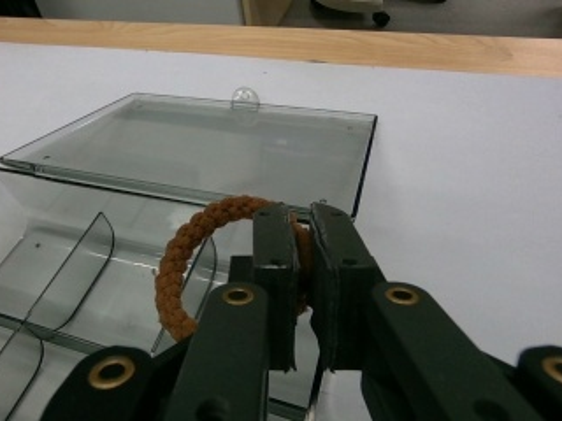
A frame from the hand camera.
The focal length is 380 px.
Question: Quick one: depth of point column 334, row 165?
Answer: 0.226 m

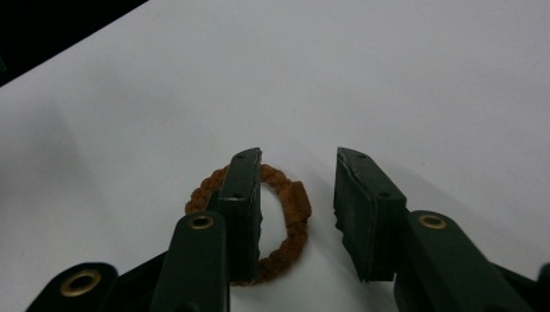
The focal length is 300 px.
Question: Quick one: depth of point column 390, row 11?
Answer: 0.180 m

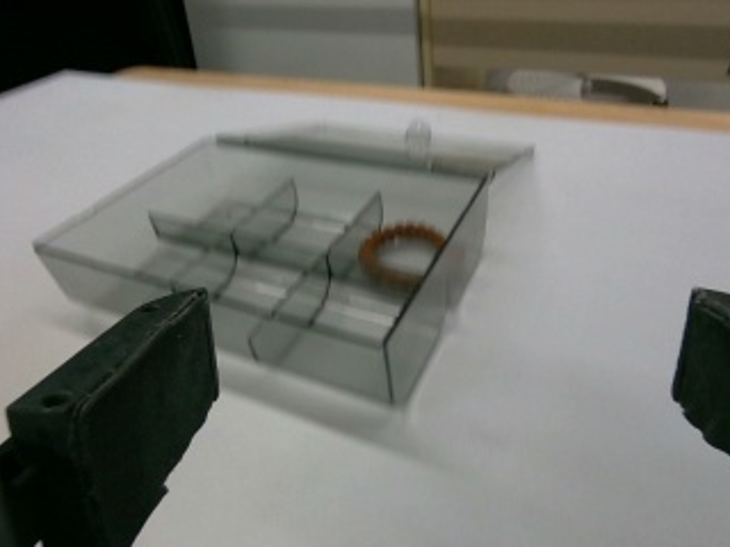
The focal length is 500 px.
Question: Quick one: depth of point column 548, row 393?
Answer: 0.192 m

